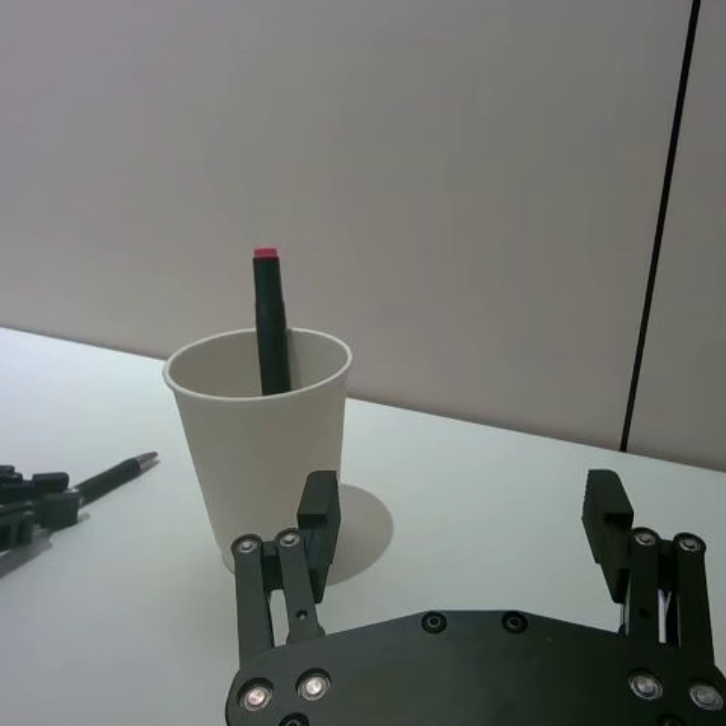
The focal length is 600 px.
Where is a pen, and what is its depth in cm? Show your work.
Location: (127, 469)
Edge pixels: (80, 496), (157, 453)
Span in the image = sqrt((157 - 80)**2 + (496 - 453)**2) = 88 px
Real span ~ 5.7 cm
Depth = focal length * real span / span in the image = 600 * 5.7 / 88 = 38.9 cm
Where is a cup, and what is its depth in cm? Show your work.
Location: (256, 445)
Edge pixels: (194, 462), (342, 415)
Span in the image = sqrt((342 - 194)**2 + (462 - 415)**2) = 155 px
Real span ~ 7.2 cm
Depth = focal length * real span / span in the image = 600 * 7.2 / 155 = 27.9 cm
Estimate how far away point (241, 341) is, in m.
0.32
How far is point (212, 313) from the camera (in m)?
0.53
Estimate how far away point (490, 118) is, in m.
0.38
